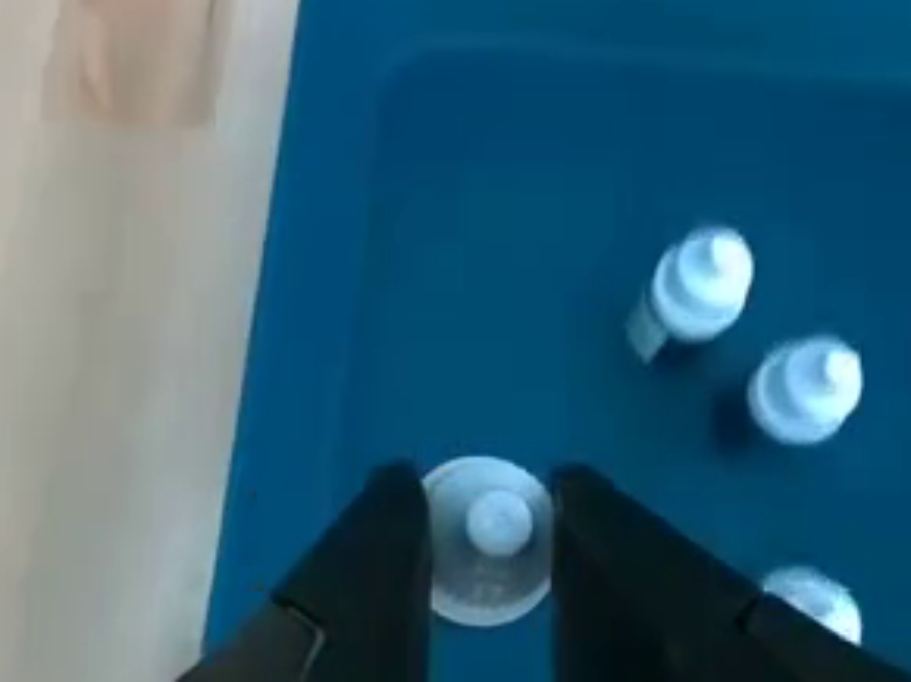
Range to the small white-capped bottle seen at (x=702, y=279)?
around 0.189 metres
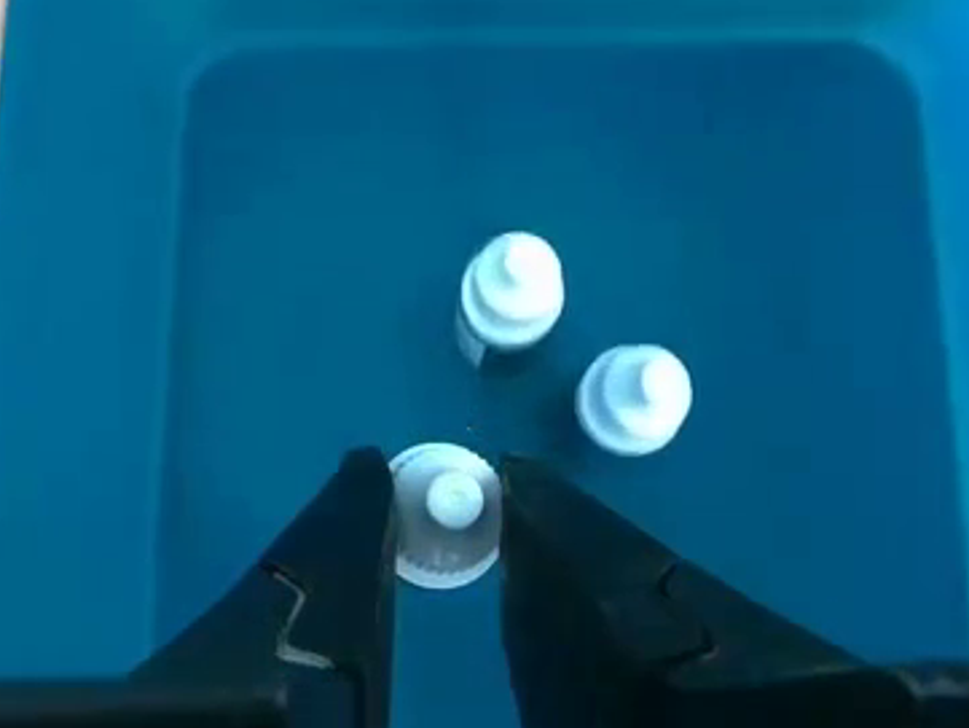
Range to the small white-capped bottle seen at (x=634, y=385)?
around 0.142 metres
